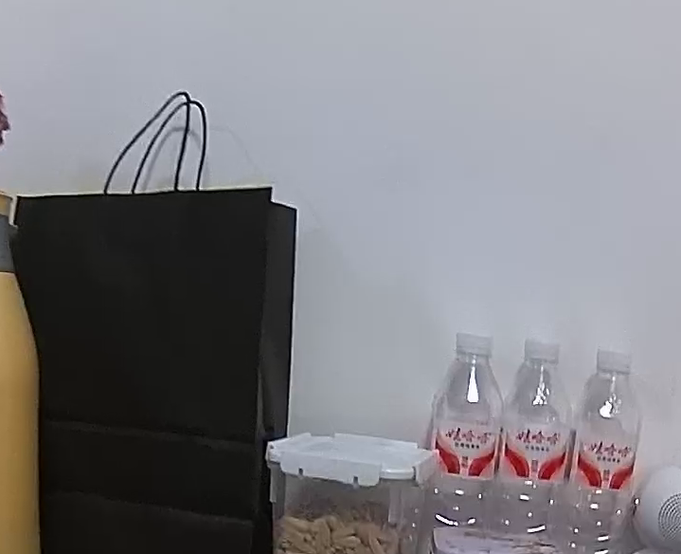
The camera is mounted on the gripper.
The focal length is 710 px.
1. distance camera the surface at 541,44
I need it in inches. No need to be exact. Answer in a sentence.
The surface at 541,44 appears at a camera distance of 26 in.
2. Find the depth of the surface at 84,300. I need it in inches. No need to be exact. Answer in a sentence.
The estimated depth of the surface at 84,300 from the camera is 23 in.
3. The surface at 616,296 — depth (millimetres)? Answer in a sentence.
The surface at 616,296 lies at roughly 621 mm from the camera.
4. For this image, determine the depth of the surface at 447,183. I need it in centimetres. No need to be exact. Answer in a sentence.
The estimated depth of the surface at 447,183 from the camera is 65 cm.
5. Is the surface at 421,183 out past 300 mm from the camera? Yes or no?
yes
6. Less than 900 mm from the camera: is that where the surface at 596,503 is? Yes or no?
yes
